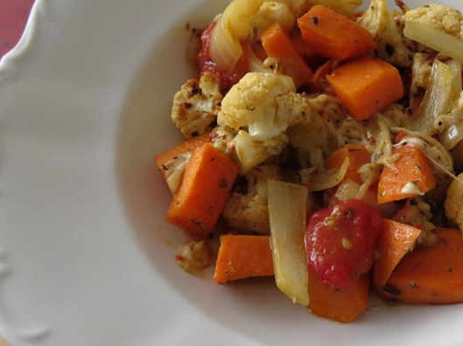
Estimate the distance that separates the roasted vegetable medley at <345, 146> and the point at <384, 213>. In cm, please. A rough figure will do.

3

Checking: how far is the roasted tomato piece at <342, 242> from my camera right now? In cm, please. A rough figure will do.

28

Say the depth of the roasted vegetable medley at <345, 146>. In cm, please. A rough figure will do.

31

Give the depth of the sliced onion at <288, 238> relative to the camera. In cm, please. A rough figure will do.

29

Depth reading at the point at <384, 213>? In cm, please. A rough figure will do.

30

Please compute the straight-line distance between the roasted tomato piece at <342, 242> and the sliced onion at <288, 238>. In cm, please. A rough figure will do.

2

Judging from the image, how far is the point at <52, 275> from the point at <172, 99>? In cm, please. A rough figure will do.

8

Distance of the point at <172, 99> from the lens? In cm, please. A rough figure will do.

32

